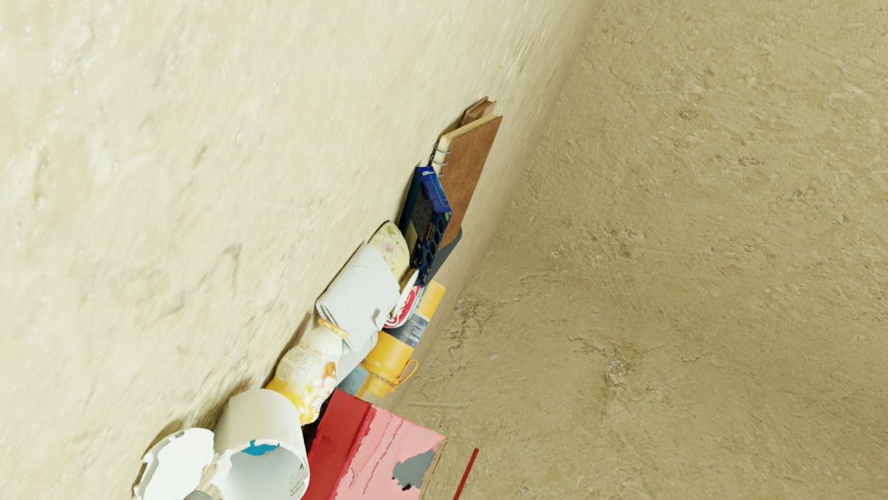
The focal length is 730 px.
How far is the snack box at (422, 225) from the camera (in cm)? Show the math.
Edge pixels: (430, 166), (420, 284)
Real size across the line of sight ≈ 15.6 cm
Size in the image = √((430 − 420)² + (284 − 166)²) = 118 px
Depth = focal length × real size / size in the image = 730 × 15.6 / 118 = 96.5 cm
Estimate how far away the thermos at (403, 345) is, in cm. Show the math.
Edge pixels: (440, 284), (372, 393)
Real size across the line of sight ≈ 23.5 cm
Size in the image = √((440 − 372)² + (393 − 284)²) = 128 px
Depth = focal length × real size / size in the image = 730 × 23.5 / 128 = 134.0 cm
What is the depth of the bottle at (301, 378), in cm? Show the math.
Edge pixels: (346, 333), (298, 417)
Real size across the line of sight ≈ 10.0 cm
Size in the image = √((346 − 298)² + (417 − 333)²) = 97 px
Depth = focal length × real size / size in the image = 730 × 10.0 / 97 = 75.3 cm
